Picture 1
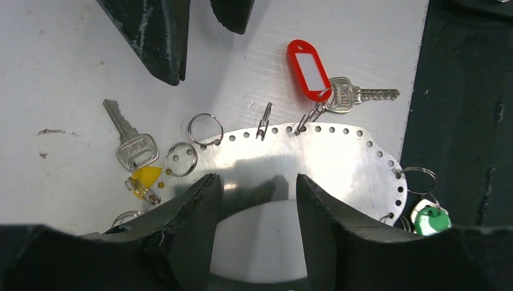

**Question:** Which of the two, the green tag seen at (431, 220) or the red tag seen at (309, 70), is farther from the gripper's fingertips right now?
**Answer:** the green tag

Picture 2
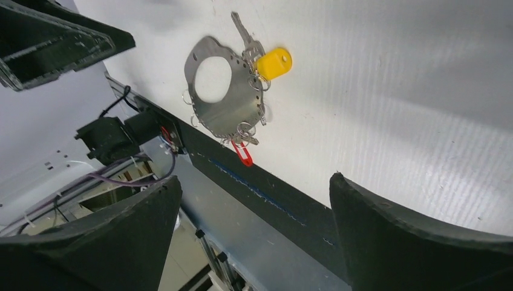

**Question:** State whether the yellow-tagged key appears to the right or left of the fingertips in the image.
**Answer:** right

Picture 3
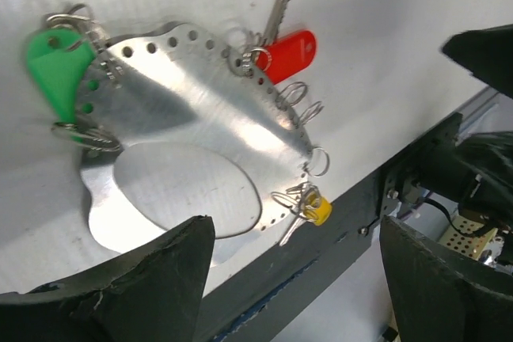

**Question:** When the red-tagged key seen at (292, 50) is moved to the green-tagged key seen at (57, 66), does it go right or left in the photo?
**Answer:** left

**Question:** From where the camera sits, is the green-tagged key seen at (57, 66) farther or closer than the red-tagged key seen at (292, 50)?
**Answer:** closer

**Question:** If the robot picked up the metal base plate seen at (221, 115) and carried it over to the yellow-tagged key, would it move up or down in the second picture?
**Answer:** up

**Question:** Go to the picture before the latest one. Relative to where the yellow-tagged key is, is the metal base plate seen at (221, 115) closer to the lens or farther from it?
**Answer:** farther

